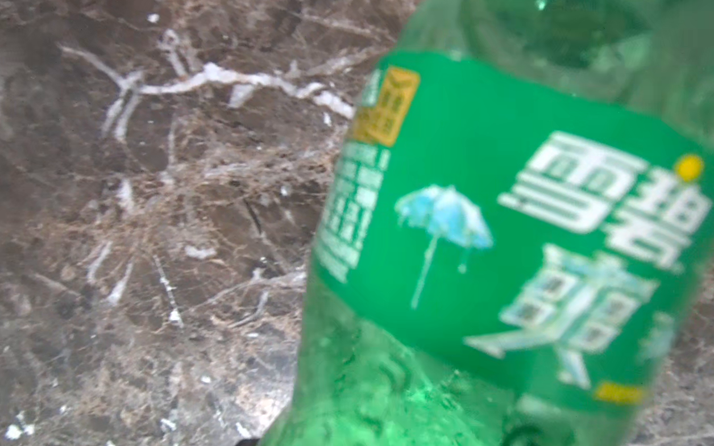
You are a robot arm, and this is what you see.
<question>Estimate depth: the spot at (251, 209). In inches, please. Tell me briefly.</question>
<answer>6.8 inches or so.</answer>
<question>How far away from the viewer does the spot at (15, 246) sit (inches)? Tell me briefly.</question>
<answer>Looks like 8.5 inches.</answer>
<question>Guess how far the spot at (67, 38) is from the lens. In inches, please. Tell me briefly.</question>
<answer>Around 7.9 inches.</answer>
